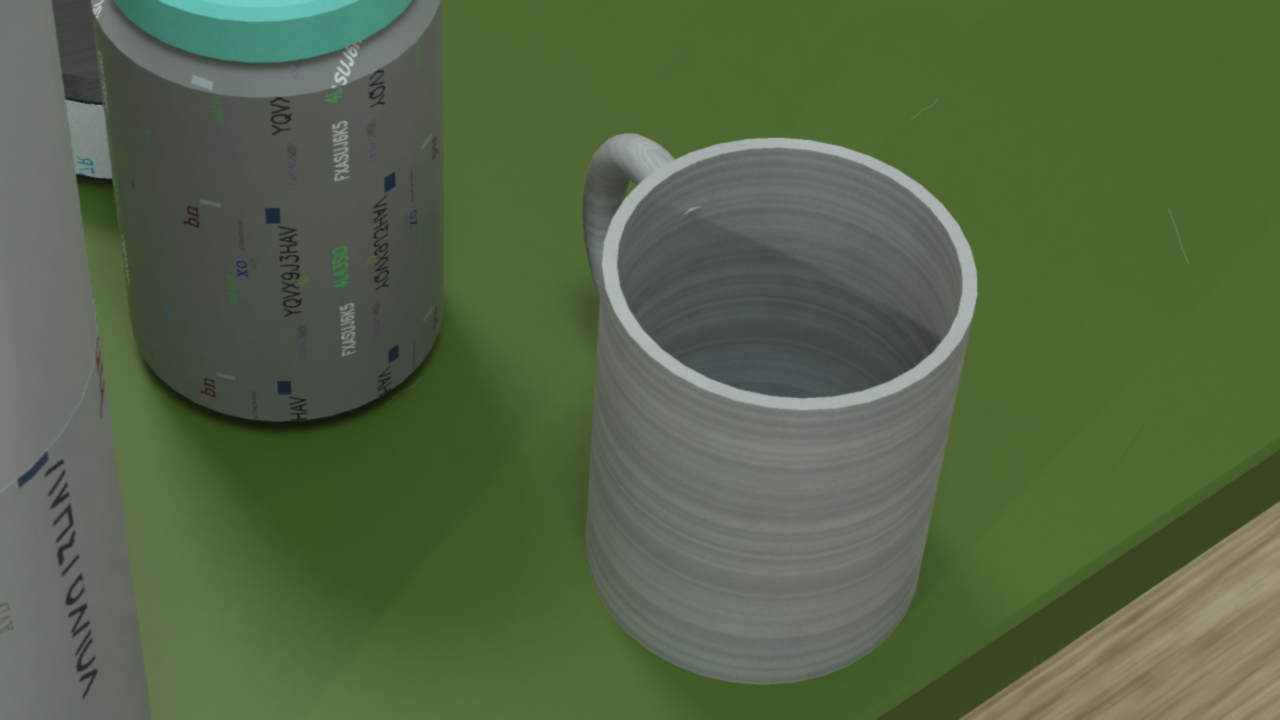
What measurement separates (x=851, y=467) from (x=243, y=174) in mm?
143

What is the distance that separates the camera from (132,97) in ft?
1.912

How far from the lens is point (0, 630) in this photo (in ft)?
1.503

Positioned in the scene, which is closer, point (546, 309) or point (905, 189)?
point (905, 189)

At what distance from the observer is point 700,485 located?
1.848 feet

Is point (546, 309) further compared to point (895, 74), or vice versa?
point (895, 74)

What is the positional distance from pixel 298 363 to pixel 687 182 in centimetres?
10.5

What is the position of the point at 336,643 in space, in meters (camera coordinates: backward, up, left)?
(-0.610, -0.063, 0.067)

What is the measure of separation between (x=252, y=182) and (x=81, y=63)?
11.4cm

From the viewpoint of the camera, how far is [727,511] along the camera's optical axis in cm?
56.6

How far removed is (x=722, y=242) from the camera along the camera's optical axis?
1.994ft

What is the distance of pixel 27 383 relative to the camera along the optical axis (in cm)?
42.8

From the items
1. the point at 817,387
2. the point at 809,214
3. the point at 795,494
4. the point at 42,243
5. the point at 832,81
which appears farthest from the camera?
the point at 832,81

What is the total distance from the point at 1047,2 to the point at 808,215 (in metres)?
0.194

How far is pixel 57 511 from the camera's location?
45.4 centimetres

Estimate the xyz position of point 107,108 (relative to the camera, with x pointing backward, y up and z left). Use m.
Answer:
(-0.601, 0.055, 0.116)

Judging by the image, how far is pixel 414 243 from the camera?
625mm

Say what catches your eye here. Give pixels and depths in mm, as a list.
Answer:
- mug (747, 480): 557 mm
